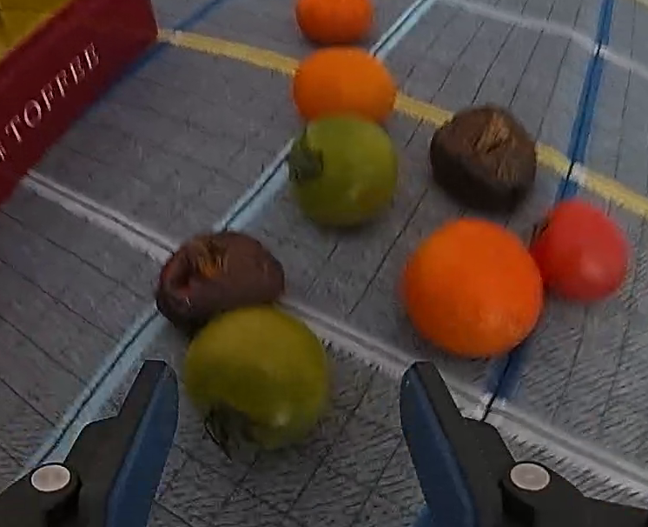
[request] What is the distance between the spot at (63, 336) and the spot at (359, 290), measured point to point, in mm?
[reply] It's about 97 mm.
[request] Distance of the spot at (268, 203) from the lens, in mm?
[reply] Close to 189 mm.
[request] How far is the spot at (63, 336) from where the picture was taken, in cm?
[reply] The depth is 15.8 cm.
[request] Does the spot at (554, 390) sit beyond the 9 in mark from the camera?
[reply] No.
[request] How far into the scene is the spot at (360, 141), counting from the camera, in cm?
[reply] Estimated at 16.3 cm.
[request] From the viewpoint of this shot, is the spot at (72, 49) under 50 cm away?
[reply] Yes.
